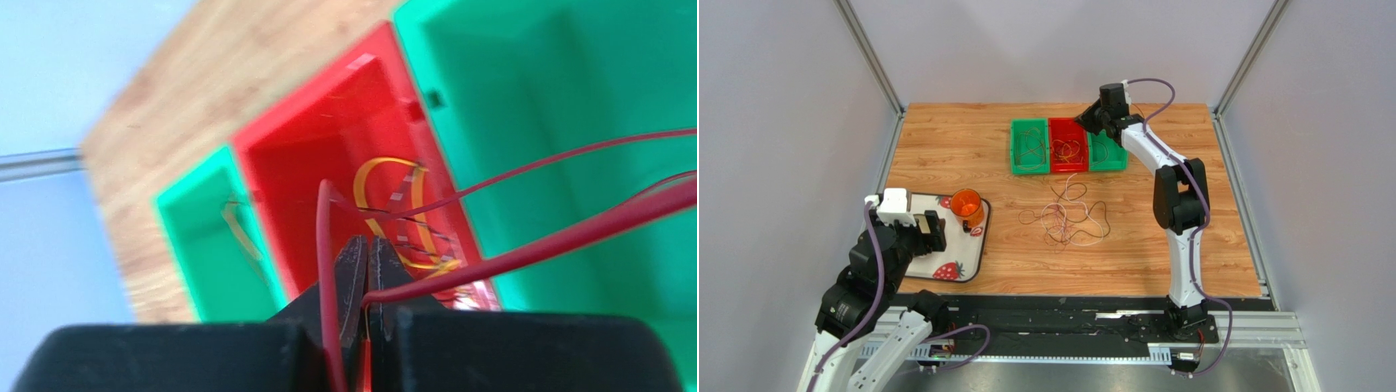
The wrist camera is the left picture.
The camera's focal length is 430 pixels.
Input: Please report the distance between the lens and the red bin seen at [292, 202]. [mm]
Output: approximately 241 mm
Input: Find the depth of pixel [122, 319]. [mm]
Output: approximately 703 mm
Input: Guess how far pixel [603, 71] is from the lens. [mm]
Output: approximately 175 mm
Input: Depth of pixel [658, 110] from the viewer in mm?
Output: approximately 166 mm
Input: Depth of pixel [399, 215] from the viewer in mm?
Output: approximately 260 mm
